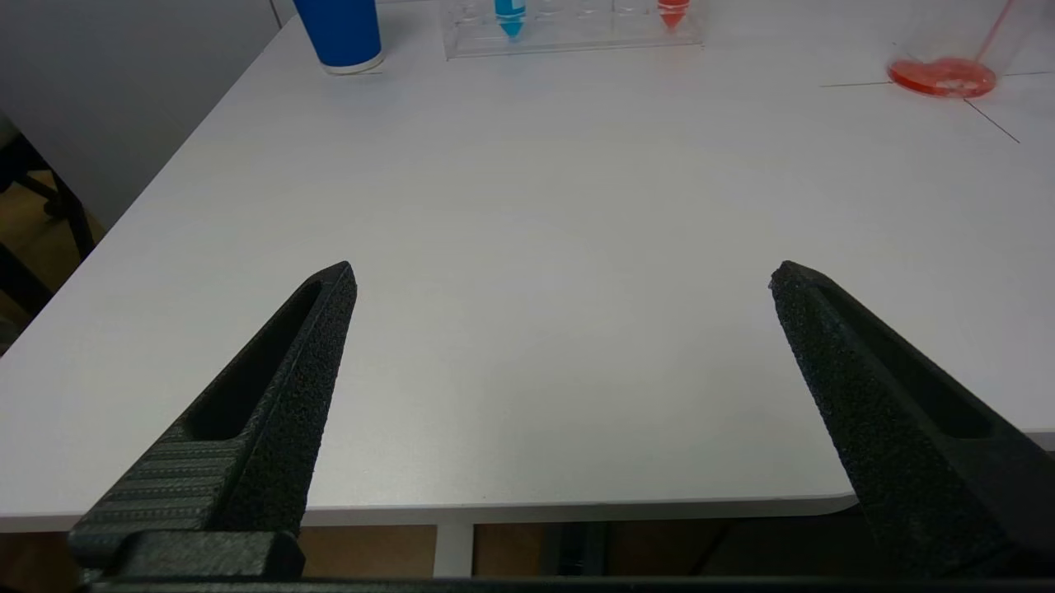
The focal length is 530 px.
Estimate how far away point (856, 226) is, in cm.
30.2
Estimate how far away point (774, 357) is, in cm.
24.4
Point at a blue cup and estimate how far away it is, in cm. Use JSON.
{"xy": [335, 35], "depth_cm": 46.9}
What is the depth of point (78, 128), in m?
0.77
